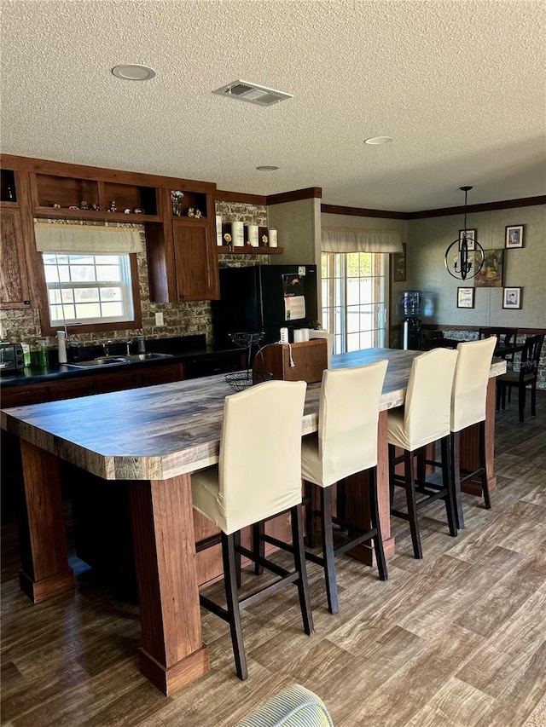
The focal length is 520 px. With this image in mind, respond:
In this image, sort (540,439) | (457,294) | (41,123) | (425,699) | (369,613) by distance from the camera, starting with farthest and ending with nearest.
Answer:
(457,294), (540,439), (41,123), (369,613), (425,699)

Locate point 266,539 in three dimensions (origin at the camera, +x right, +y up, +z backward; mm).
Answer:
(-31, -856, -2551)

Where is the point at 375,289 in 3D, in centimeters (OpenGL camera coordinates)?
(149, 108, -761)

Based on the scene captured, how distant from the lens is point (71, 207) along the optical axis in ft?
13.6

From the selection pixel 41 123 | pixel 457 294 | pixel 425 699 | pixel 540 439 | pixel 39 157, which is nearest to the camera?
pixel 425 699

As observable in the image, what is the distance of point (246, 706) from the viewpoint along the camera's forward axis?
1.90 m

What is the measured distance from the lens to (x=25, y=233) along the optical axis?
3959mm

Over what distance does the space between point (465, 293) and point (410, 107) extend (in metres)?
4.81

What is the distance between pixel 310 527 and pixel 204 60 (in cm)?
244

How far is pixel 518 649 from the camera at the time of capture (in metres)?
2.17

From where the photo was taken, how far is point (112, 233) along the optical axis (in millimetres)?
4652

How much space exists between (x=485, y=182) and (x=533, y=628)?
451 cm

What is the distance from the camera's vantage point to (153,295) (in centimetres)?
500

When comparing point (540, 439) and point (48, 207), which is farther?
point (540, 439)

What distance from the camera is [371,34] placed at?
2092mm

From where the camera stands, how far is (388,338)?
7.78 meters

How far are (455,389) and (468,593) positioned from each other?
1.11 meters

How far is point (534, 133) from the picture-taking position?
11.8 feet

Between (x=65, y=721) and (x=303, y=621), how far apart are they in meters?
1.00

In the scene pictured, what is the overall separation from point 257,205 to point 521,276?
360cm

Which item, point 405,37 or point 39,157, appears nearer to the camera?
point 405,37

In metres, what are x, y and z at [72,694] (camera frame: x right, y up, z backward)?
(-0.76, -1.26, -2.00)

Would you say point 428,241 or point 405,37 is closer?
point 405,37
